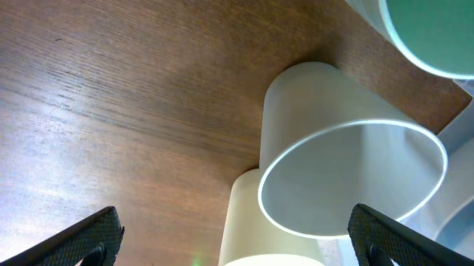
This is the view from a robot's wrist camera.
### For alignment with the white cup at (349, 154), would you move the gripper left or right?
Right

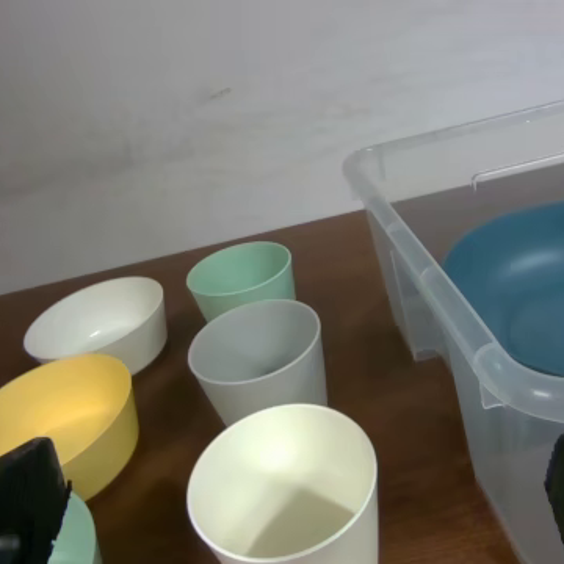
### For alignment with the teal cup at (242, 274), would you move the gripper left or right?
Left

